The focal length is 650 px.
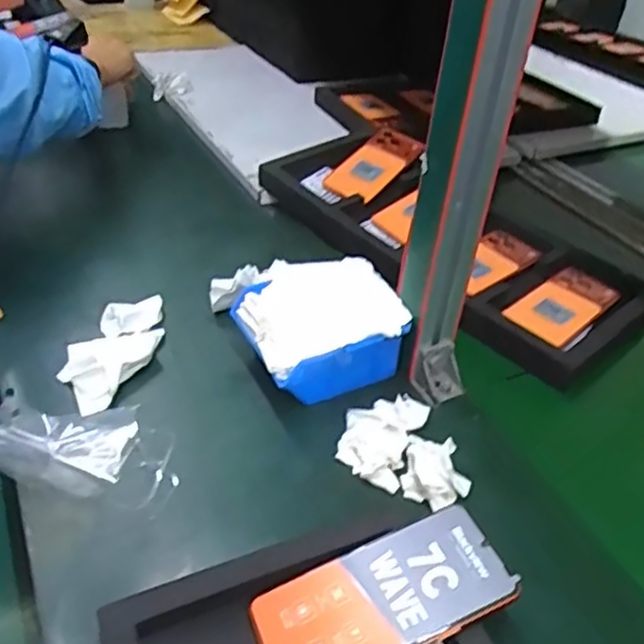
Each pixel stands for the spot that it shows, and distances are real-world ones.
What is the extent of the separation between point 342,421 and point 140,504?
179 mm

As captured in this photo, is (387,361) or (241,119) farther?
(241,119)

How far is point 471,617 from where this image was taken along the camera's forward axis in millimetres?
401

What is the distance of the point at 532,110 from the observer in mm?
1075

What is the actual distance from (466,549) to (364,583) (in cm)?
7.1

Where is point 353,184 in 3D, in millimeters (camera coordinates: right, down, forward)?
(43, -185, 876)

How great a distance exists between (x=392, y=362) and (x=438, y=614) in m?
0.250

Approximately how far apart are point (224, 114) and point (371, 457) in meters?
0.783

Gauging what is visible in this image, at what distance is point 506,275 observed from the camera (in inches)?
30.23

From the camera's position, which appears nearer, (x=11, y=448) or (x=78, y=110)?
(x=11, y=448)

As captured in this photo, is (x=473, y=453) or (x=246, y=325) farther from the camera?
(x=246, y=325)

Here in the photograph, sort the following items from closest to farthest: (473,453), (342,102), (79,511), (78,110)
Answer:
(79,511) < (473,453) < (78,110) < (342,102)

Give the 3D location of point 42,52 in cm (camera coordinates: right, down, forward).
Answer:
(-32.0, -30.8, 74.3)

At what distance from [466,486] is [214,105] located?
2.785 feet

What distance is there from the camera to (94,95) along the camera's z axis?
0.801 meters

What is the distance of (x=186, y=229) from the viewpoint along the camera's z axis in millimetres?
832

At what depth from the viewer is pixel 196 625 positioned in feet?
1.357

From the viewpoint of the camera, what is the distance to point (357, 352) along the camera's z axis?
1.878ft

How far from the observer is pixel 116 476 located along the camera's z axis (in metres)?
0.521

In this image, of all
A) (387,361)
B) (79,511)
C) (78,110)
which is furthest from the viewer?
(78,110)

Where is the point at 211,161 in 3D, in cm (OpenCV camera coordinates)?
(-15.7, -22.7, 91.9)

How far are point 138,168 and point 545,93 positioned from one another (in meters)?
0.743

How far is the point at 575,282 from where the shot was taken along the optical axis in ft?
2.497
